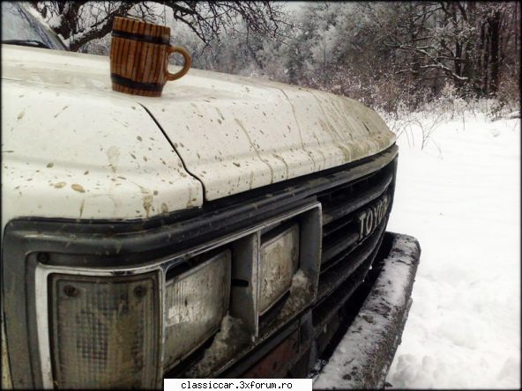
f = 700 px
Planning a pinch grasp on the wooden mug: how wide is it? In centimetres, please. Answer in JSON.
Answer:
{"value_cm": 12.7}
What's the z-distance of the headlight lens at <196, 306> from the camera? In centimetres, please. Answer in JSON.
Answer:
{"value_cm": 101.7}
Based on this photo, what's the distance between the wooden mug at <142, 57> and the headlight lens at <196, 306>? In centimetres, please. Answer in JSON.
Answer:
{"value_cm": 37.3}
